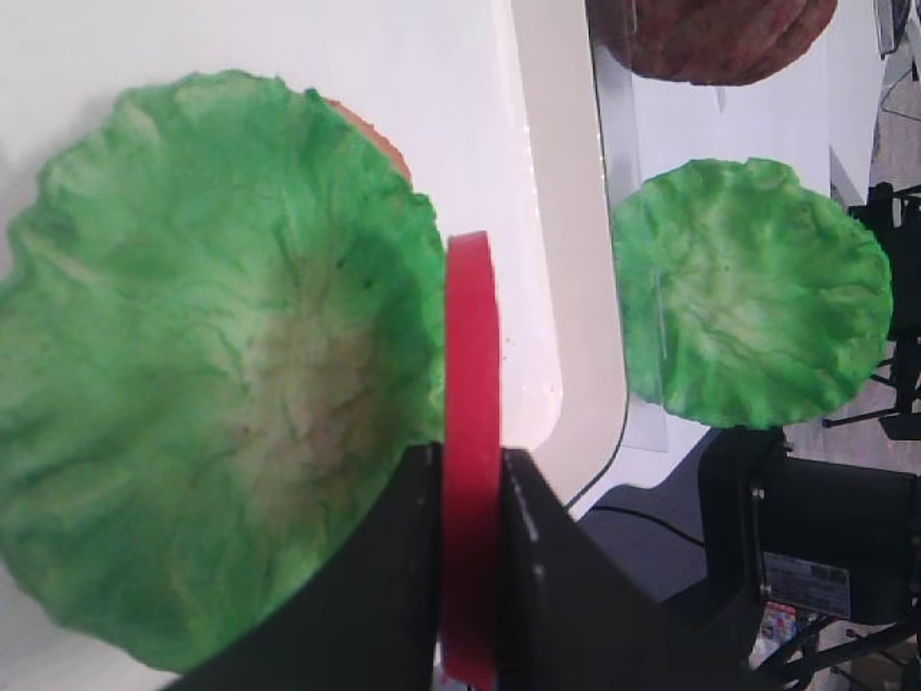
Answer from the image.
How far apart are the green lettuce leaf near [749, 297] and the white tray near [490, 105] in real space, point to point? about 13.7 cm
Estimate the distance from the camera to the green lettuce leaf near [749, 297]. about 29.3 cm
